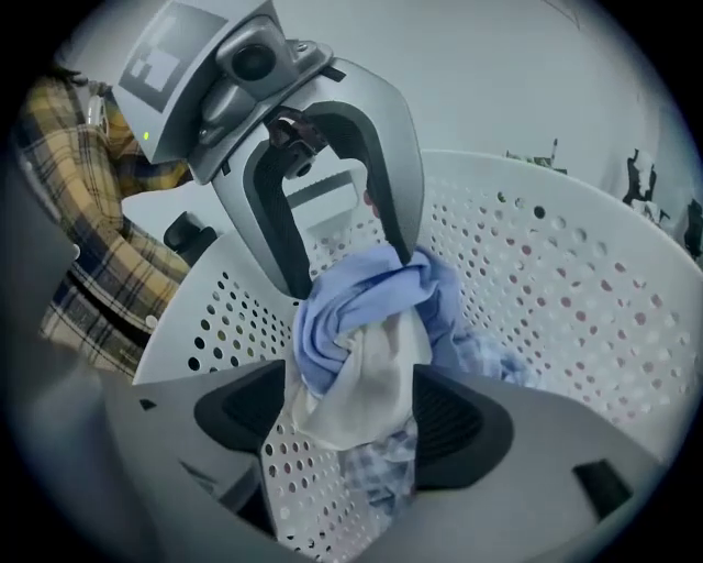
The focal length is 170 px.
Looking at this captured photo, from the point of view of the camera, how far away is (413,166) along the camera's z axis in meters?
0.079

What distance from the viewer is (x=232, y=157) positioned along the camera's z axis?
0.255 feet

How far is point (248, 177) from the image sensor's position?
3.34 inches

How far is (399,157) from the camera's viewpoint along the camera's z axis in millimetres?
77

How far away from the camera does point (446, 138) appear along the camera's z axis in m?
0.616

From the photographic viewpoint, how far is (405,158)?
0.254 ft

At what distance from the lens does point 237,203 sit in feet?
0.303

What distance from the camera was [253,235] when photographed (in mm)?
100

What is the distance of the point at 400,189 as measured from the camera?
84 mm
